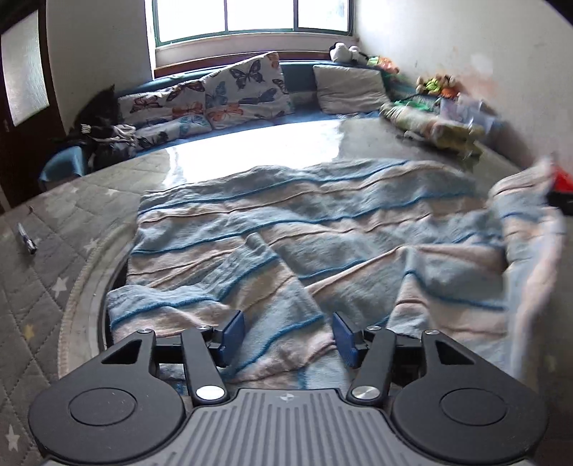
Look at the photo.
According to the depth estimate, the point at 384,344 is 0.3 ft from the camera.
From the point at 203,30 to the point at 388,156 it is 8.7 ft.
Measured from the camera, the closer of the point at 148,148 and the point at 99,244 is the point at 99,244.
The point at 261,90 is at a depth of 5.1 ft.
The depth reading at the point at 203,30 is 6.0 ft.
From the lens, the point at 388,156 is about 1.2 ft away.
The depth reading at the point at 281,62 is 5.3 ft.
